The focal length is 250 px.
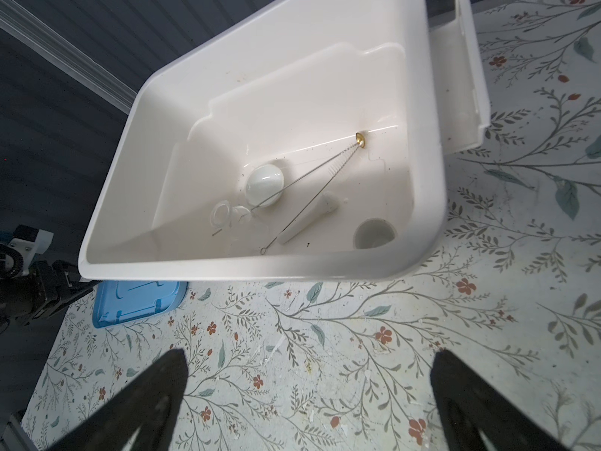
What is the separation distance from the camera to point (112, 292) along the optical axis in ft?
1.695

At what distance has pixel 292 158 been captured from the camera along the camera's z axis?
0.389m

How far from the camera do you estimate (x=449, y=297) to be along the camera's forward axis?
9.39 inches

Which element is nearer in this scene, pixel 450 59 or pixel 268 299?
pixel 450 59

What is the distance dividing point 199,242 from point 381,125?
0.289 metres

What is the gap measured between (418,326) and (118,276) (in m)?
0.269

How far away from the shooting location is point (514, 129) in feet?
0.826

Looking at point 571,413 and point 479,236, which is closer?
point 571,413

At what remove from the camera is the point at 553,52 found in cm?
25.4

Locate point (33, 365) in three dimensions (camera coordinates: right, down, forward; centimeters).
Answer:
(-59.3, 29.1, 59.1)

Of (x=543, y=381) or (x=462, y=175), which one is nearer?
(x=543, y=381)

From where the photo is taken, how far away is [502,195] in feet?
0.788

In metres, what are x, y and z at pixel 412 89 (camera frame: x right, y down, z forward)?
(0.059, -0.067, 0.129)

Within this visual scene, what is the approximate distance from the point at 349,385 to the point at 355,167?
0.775ft

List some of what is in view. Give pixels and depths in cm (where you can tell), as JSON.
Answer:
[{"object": "small clear beaker", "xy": [221, 213]}, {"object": "open white tub", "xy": [258, 269], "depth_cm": 14.1}, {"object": "white pestle", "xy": [307, 220], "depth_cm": 33.9}]

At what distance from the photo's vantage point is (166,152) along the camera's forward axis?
335 millimetres

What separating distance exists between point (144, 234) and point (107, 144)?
0.559 m

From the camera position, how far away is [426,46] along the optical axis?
0.133m
